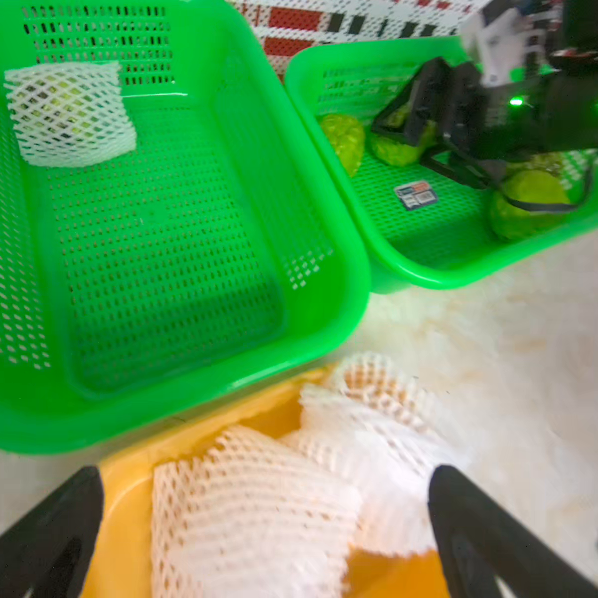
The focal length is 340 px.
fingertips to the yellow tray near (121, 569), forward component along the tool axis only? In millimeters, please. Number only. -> 60
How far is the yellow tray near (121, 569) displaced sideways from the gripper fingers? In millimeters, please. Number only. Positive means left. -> +95
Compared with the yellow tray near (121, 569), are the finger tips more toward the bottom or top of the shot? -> top
